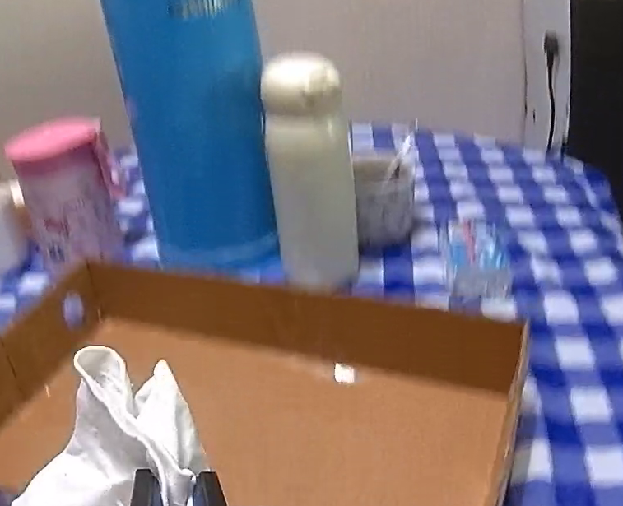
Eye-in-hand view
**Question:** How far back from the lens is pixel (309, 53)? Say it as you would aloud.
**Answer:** One hundred nineteen centimetres.

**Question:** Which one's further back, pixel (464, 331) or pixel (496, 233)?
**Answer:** Pixel (496, 233).

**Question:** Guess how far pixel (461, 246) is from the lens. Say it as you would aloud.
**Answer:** Fifty-two centimetres.

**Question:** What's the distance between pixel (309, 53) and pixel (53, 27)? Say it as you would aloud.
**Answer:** Fifty-five centimetres.

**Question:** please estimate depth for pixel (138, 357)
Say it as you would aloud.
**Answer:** Forty-five centimetres.

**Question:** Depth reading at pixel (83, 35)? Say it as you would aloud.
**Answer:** One hundred twenty centimetres.

